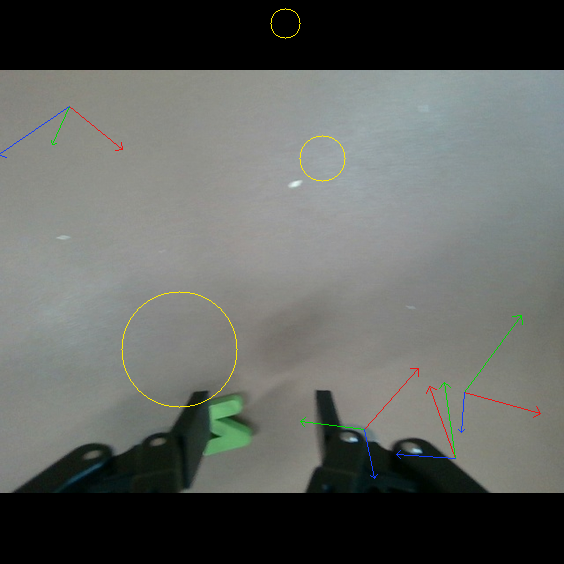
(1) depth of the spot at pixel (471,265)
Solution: 19.8 centimetres
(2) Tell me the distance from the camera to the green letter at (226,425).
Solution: 19.9 centimetres
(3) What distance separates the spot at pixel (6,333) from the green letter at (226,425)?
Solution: 13.9 centimetres
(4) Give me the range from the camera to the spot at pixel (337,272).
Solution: 19.7 centimetres
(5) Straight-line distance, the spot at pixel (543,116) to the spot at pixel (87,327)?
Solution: 28.6 centimetres
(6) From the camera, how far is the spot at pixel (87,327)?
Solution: 19.7 centimetres
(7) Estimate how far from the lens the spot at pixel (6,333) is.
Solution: 19.7 centimetres
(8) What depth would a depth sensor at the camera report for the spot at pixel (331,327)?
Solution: 20.0 centimetres
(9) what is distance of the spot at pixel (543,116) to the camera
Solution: 19.0 centimetres
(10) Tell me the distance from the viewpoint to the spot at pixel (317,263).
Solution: 19.6 centimetres
